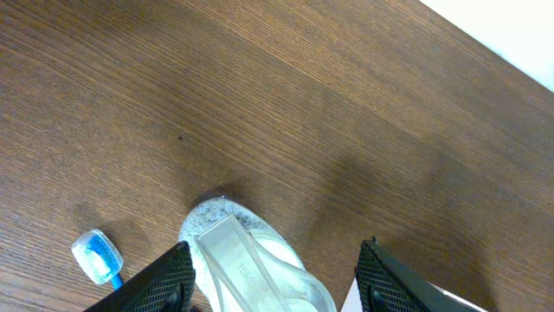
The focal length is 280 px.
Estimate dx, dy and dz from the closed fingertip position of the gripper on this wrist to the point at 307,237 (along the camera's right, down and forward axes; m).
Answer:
(0.028, 0.040, 0.162)

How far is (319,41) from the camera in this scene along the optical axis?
0.281m

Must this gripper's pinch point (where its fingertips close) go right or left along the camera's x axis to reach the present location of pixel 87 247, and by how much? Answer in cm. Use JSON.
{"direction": "left", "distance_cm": 13.1}

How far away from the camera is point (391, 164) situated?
28.7 centimetres

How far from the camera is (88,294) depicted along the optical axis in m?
0.211

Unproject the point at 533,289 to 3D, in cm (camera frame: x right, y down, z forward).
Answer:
(29.0, 15.1, 31.7)

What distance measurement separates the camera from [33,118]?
214 millimetres

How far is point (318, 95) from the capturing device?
27.4 cm

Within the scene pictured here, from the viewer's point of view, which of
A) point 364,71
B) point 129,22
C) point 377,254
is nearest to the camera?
point 377,254

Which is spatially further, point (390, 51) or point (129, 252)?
point (390, 51)

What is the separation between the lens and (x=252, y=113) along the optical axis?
25.6cm

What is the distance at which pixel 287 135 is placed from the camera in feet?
0.861

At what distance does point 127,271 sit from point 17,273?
72 millimetres

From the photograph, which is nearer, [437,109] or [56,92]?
[56,92]

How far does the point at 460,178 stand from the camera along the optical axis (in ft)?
1.006

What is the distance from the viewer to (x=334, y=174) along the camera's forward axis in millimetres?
270

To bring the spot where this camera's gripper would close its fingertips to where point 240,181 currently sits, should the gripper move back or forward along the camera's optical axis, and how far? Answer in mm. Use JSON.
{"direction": "forward", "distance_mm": 152}

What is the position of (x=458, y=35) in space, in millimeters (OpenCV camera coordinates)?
(213, -142, 328)

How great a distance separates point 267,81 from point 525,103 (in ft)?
1.069

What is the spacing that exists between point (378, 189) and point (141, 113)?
0.230m

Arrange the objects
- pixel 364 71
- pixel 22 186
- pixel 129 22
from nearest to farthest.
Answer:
pixel 22 186, pixel 129 22, pixel 364 71

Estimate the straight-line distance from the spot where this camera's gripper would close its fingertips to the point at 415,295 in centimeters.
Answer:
4.7

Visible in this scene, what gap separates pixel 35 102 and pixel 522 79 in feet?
1.684

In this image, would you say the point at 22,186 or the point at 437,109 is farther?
the point at 437,109

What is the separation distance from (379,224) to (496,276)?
157 mm

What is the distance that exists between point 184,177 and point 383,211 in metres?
0.191

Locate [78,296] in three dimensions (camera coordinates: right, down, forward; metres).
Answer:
(-0.150, 0.105, 0.209)
